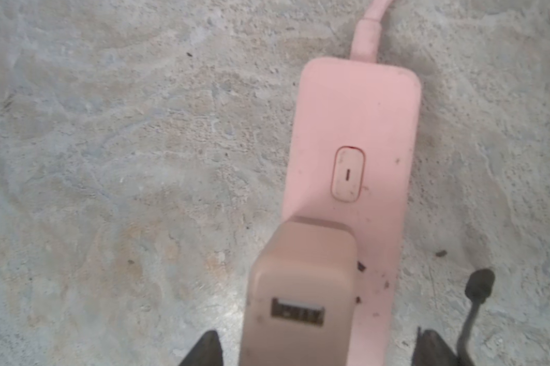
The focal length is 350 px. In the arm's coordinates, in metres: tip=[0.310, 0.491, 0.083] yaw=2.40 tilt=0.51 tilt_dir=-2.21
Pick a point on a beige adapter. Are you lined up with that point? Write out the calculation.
Beige adapter: pixel (303, 272)
Going straight down, the gripper lands at: (320, 346)
Gap right in the picture ≈ -0.003 m
Gap up in the picture ≈ 0.023 m
Picture right, in the arm's axes = (cos(yaw), sin(yaw)) = (cos(2.40), sin(2.40)) = (-0.737, 0.675)
Picture up, in the arm's axes = (-sin(yaw), cos(yaw)) = (-0.675, -0.737)
Move = gap right × picture right + gap up × picture up = -0.003 × (-0.737, 0.675) + 0.023 × (-0.675, -0.737) = (-0.013, -0.019) m
New position = tip + move = (0.310, 0.491) + (-0.013, -0.019) = (0.297, 0.472) m
Length of the move = √((-0.013)² + (-0.019)²) = 0.023 m
Lined up (within 0.02 m)? 0.023 ≥ 0.02, so no
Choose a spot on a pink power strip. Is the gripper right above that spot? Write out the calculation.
Pink power strip: pixel (358, 99)
Going straight down, the gripper lands at: (320, 346)
Gap right in the picture ≈ 0.011 m
Gap up in the picture ≈ 0.067 m
Picture right, in the arm's axes = (cos(yaw), sin(yaw)) = (cos(2.40), sin(2.40)) = (-0.737, 0.675)
Picture up, in the arm's axes = (-sin(yaw), cos(yaw)) = (-0.675, -0.737)
Move = gap right × picture right + gap up × picture up = 0.011 × (-0.737, 0.675) + 0.067 × (-0.675, -0.737) = (-0.053, -0.042) m
New position = tip + move = (0.310, 0.491) + (-0.053, -0.042) = (0.257, 0.449) m
Length of the move = √((-0.053)² + (-0.042)²) = 0.068 m
Lined up (within 0.02 m)? 0.068 ≥ 0.02, so no
